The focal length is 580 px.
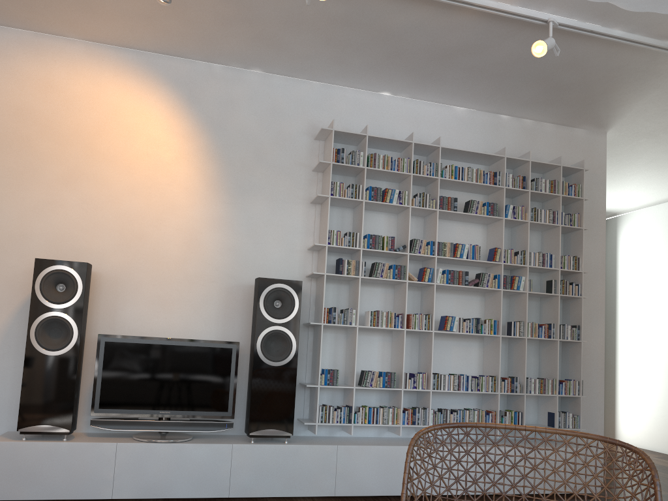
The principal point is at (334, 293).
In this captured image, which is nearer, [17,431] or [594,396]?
[17,431]

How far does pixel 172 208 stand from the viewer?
375 cm

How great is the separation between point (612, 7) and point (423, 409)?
260cm

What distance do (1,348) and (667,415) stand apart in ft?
20.6

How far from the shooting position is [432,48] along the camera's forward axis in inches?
140

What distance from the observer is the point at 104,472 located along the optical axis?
10.5 feet

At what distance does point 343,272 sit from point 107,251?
1504 millimetres

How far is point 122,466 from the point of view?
10.6 feet

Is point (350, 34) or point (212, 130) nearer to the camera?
point (350, 34)

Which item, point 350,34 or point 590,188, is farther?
point 590,188

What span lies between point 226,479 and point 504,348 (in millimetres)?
2226

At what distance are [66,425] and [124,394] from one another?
13.8 inches

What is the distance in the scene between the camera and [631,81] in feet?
12.6

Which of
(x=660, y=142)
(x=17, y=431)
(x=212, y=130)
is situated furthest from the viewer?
(x=660, y=142)

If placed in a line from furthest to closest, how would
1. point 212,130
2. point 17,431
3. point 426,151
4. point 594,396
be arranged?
1. point 594,396
2. point 426,151
3. point 212,130
4. point 17,431

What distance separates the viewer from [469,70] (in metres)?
3.80

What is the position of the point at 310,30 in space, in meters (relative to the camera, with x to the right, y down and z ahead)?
(-0.14, -1.56, 3.42)

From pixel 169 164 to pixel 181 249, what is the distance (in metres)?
0.56

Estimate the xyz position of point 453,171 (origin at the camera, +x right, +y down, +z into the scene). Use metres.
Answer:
(0.84, -0.87, 4.07)

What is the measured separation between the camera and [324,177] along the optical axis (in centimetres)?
397

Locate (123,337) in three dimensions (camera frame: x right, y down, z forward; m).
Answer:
(-1.25, 0.26, 3.43)

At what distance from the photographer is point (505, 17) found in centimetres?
319

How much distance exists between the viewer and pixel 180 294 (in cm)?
372
